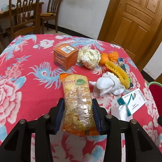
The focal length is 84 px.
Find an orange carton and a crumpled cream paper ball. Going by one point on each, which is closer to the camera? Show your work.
Orange carton: at (65, 56), depth ~ 17.2 cm
Crumpled cream paper ball: at (89, 57), depth ~ 20.2 cm
Comparison: 17.2 < 20.2
Answer: orange carton
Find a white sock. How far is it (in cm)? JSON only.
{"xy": [107, 85], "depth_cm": 15.3}
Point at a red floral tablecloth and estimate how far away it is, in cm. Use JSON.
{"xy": [17, 83], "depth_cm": 15.8}
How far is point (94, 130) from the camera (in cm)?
9.2
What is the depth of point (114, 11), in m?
0.959
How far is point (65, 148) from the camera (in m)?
0.103
